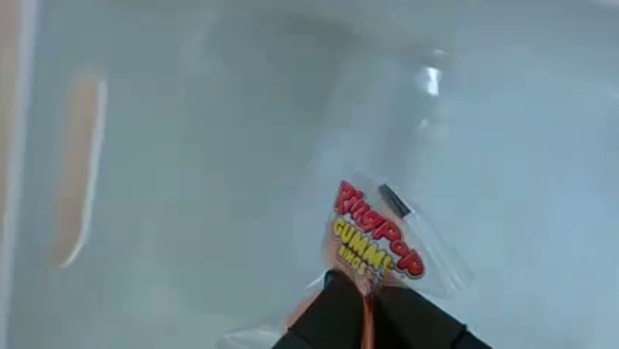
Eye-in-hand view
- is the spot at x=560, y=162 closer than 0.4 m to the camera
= Yes.
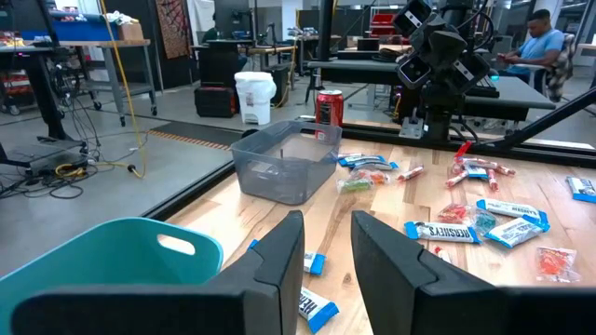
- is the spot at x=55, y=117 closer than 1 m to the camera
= No.
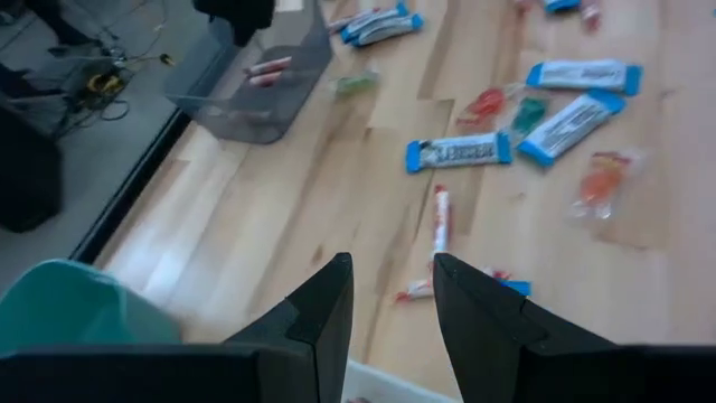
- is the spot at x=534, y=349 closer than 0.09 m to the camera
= Yes.
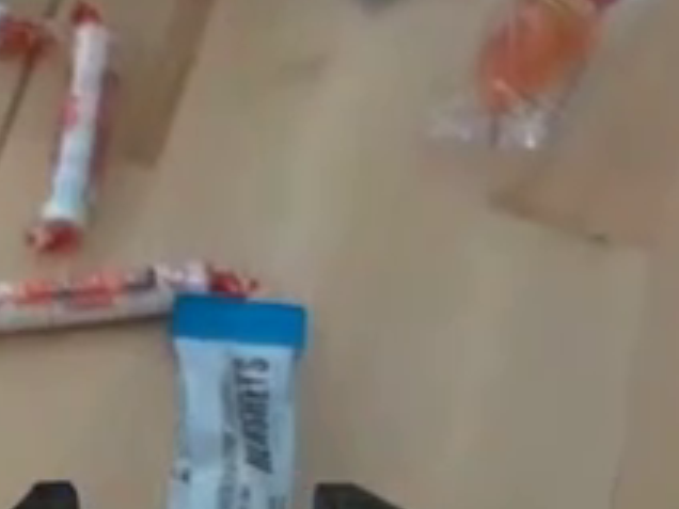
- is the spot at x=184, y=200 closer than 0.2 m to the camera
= No.
